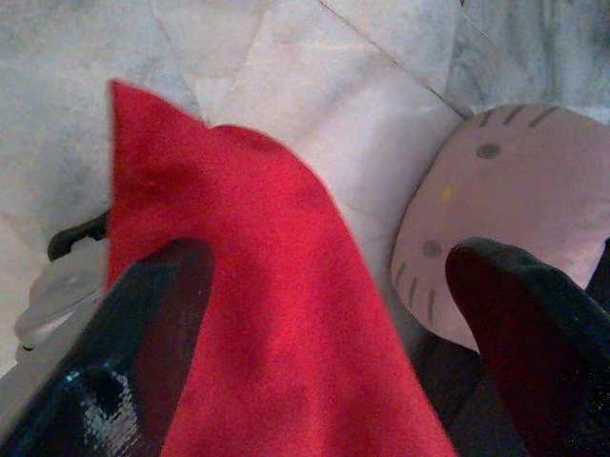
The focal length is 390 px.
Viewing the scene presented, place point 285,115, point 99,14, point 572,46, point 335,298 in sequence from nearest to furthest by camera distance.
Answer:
point 335,298 < point 99,14 < point 285,115 < point 572,46

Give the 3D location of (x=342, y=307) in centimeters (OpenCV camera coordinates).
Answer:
(1.2, 2.7, 13.0)

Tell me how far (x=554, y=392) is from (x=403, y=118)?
707mm

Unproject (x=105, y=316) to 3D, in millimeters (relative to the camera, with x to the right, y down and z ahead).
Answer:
(-33, 14, 62)

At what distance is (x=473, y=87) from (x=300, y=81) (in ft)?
1.204

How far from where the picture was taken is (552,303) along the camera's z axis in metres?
0.066

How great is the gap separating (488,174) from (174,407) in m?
0.670

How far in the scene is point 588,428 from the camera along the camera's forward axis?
0.058m

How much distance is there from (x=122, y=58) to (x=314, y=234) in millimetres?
512

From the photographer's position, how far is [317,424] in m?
0.112

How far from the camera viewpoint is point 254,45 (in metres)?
0.575

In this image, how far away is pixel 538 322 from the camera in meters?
0.067

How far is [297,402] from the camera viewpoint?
0.363ft

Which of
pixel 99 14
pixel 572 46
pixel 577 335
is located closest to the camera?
pixel 577 335

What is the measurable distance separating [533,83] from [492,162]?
30.9 centimetres

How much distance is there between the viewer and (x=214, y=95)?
1.883 feet

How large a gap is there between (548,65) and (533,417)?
38.02 inches

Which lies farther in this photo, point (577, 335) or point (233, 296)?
point (233, 296)

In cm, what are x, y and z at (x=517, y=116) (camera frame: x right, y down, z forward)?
(36.9, -19.7, 67.1)

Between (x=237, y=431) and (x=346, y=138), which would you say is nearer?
(x=237, y=431)

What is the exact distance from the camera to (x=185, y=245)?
3.50 inches

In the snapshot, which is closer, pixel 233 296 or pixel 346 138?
pixel 233 296

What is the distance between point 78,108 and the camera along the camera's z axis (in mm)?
514
